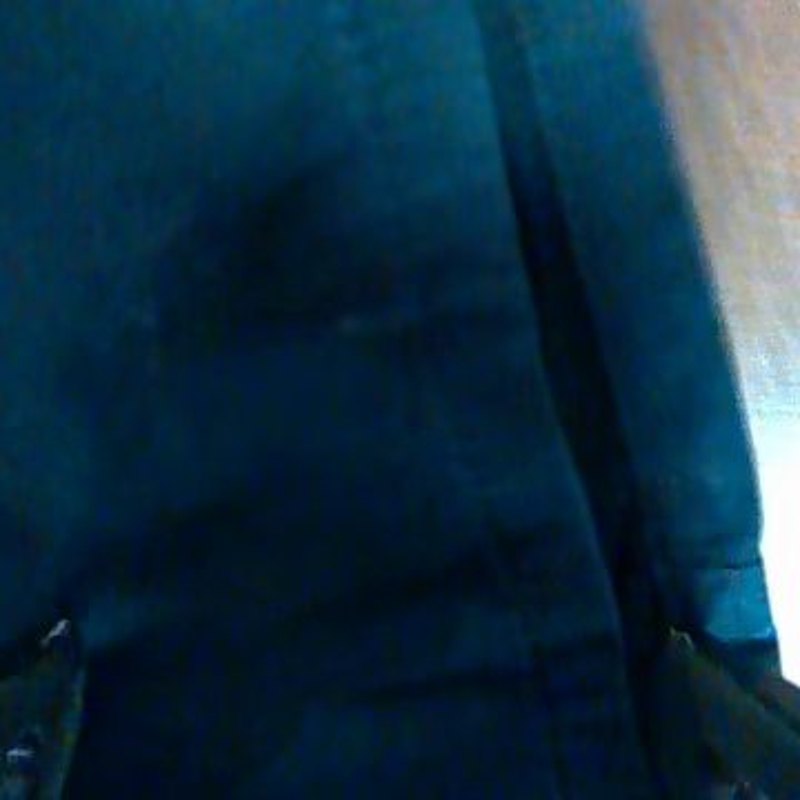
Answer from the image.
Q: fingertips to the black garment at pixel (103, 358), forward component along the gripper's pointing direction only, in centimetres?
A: 1.6cm in the pointing direction.
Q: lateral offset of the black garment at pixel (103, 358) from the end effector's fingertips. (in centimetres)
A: 3.4cm to the left, roughly.
